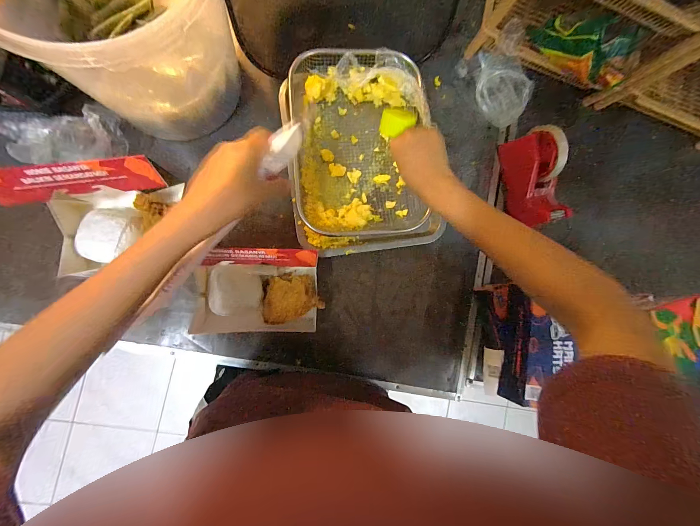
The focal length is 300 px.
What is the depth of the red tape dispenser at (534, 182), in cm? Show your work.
Opposite edges: (536, 127), (536, 227)
Real span ≈ 17.3 cm
Span in pixels = 227 − 127 = 100 px
Depth = focal length × real span ÷ span in pixels = 300 × 17.3 ÷ 100 = 51.9 cm
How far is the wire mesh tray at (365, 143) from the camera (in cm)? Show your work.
Opposite edges: (356, 49), (356, 236)
Real span ≈ 30.7 cm
Span in pixels = 236 − 49 = 187 px
Depth = focal length × real span ÷ span in pixels = 300 × 30.7 ÷ 187 = 49.3 cm
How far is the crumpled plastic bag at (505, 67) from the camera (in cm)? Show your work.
Opposite edges: (499, 33), (515, 122)
Real span ≈ 16.5 cm
Span in pixels = √((515 − 499)² + (122 − 33)²) = 90 px
Depth = focal length × real span ÷ span in pixels = 300 × 16.5 ÷ 90 = 55.0 cm
